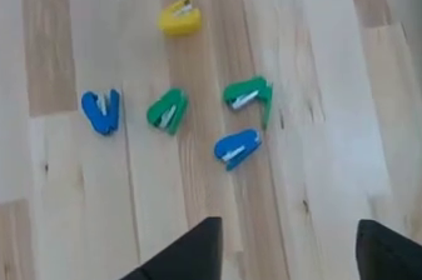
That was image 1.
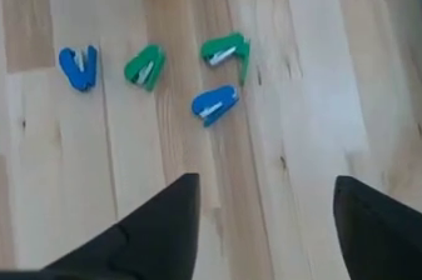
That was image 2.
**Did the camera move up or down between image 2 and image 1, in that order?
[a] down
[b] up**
[b] up

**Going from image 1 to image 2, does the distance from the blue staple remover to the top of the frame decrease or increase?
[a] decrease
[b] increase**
[a] decrease

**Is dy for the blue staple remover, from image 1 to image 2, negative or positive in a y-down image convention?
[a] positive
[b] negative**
[b] negative

